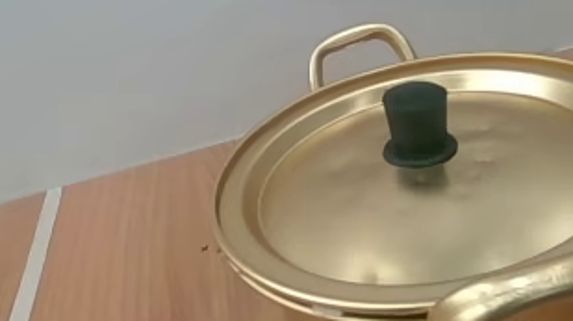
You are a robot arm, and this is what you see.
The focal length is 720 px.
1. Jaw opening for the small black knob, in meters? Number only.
0.020
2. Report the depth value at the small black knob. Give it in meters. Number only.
0.258
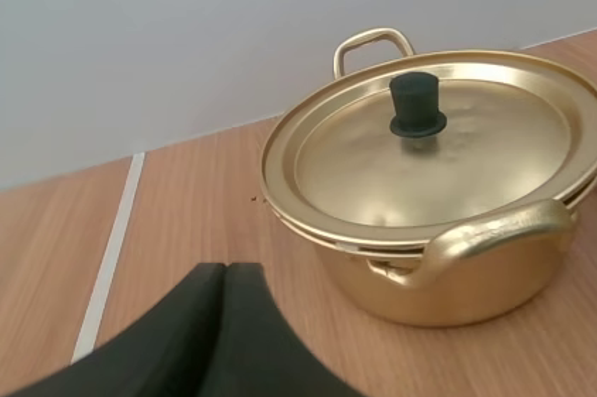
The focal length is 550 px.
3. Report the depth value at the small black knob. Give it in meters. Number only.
0.262
